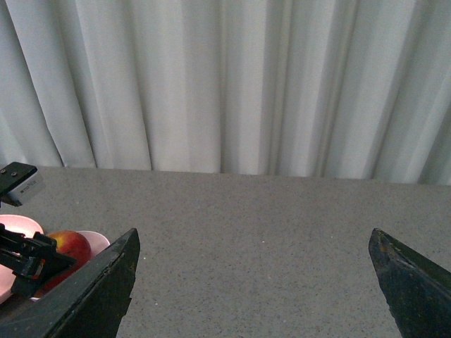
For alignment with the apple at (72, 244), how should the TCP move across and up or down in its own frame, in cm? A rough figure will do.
left by 21 centimeters, then down by 20 centimeters
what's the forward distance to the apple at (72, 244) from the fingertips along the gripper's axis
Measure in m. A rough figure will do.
0.20 meters
